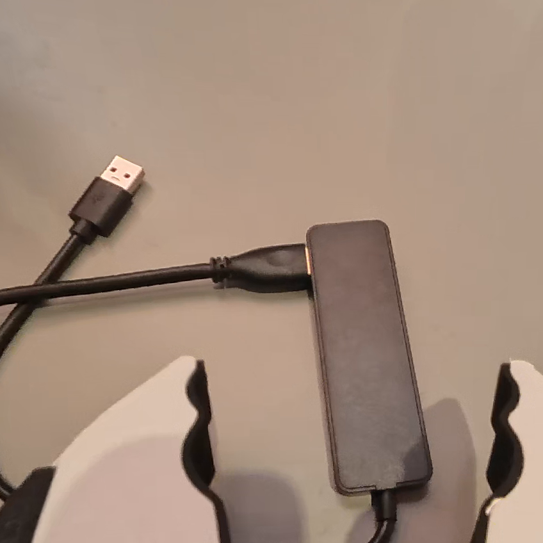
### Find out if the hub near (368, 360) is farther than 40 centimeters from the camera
No

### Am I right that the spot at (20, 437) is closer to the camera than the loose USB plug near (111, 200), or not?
Yes

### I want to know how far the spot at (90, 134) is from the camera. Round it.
25 centimeters.

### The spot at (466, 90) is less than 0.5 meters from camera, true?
Yes

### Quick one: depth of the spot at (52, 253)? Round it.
22 centimeters.

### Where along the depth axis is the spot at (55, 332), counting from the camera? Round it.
It's about 20 centimeters away.

